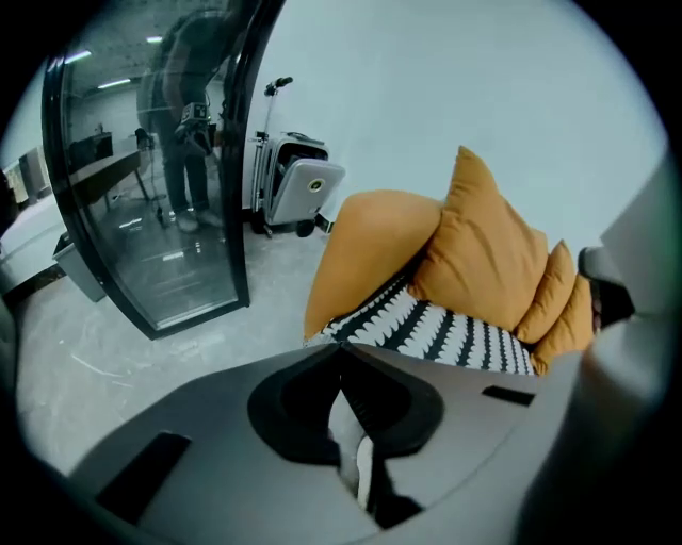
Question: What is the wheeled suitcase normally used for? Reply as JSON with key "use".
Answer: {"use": "carrying belongings when travelling"}

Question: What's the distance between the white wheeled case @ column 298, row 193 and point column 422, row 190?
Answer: 59 cm

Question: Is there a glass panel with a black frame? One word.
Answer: Yes

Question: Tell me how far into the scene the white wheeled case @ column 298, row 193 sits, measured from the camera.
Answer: 66 cm

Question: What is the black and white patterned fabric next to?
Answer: The orange cushions

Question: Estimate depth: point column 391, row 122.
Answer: 65 cm

